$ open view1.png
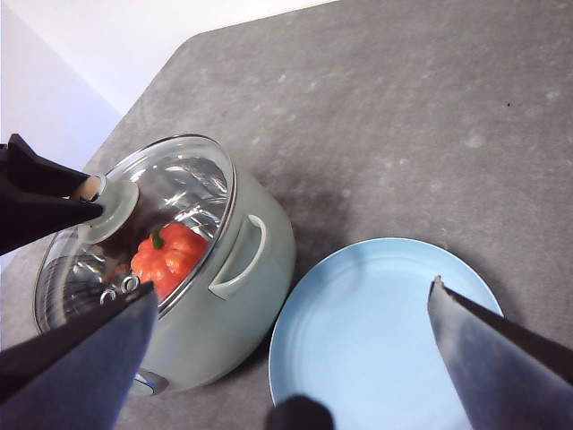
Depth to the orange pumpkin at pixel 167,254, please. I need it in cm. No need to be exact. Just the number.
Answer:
40
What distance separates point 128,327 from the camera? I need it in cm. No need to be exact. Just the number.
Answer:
9
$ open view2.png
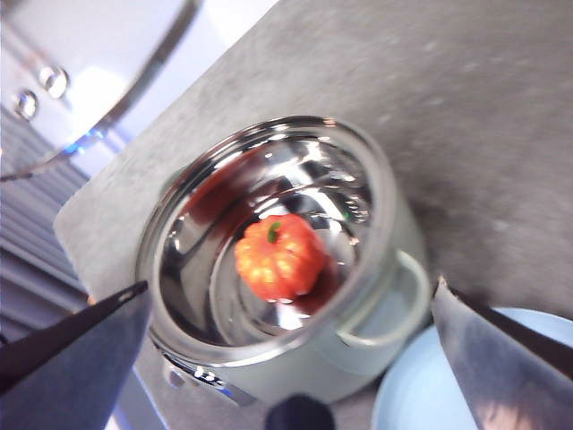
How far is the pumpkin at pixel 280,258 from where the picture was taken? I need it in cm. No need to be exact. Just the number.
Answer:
34
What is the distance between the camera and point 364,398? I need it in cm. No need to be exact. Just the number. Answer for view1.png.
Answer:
34
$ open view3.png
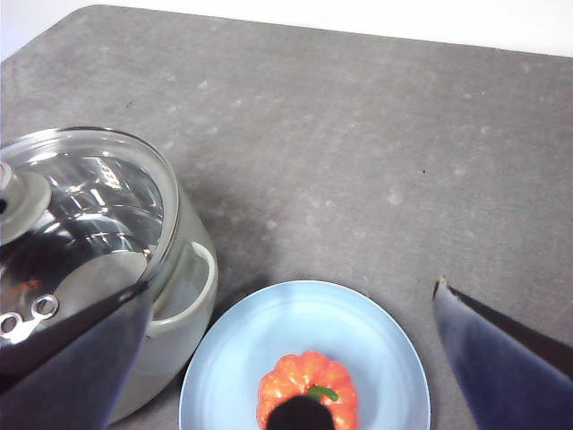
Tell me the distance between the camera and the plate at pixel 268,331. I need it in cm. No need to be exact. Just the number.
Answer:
38
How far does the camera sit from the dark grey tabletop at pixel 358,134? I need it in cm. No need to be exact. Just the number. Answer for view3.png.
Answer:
54
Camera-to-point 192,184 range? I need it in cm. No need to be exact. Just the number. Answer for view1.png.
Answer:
47
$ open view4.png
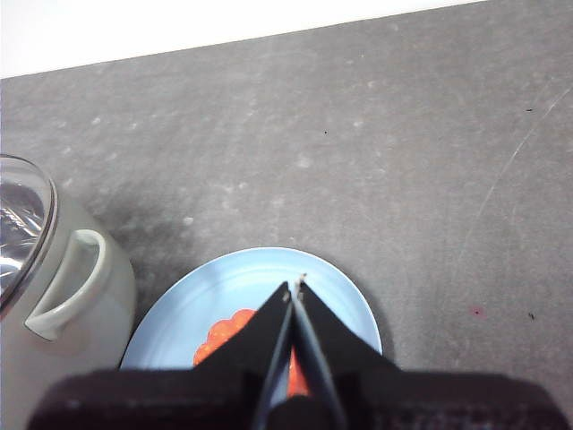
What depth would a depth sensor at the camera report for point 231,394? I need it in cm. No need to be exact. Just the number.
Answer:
5
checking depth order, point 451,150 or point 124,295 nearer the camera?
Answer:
point 124,295
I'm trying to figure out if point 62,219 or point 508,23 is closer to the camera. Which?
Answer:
point 62,219
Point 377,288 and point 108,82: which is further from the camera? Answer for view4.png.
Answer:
point 108,82
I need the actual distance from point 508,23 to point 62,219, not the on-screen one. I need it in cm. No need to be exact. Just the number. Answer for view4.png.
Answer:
60
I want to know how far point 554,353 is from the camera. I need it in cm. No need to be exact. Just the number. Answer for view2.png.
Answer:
7
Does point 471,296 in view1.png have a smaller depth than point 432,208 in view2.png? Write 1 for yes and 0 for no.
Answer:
1
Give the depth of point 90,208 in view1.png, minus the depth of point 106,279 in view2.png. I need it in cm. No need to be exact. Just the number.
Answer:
-25
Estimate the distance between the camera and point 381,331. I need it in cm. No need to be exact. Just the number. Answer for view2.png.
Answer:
28
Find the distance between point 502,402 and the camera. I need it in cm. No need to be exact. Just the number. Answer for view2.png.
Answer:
5
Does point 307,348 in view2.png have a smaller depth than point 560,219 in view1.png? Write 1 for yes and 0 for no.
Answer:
1
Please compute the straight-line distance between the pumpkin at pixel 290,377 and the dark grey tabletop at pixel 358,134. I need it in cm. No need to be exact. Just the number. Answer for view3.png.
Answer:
34
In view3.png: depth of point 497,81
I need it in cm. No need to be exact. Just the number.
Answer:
57
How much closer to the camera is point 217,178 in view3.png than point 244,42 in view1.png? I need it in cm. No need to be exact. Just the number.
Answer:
33
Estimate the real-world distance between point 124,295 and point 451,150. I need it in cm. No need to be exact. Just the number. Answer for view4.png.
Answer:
34
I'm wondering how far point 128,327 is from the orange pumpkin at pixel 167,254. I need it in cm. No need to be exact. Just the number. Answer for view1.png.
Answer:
32
